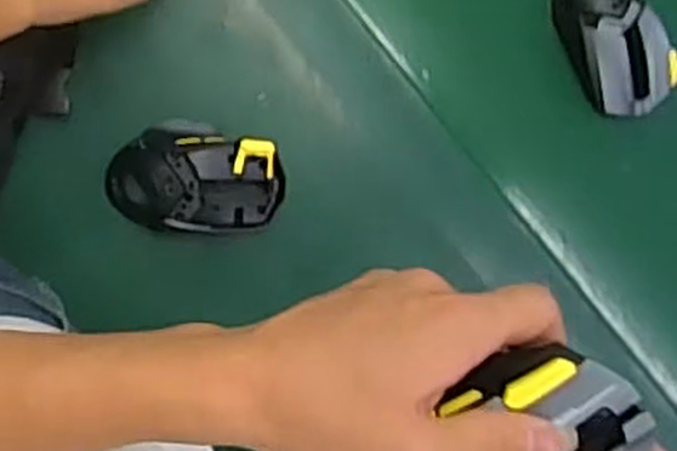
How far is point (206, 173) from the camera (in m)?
0.614
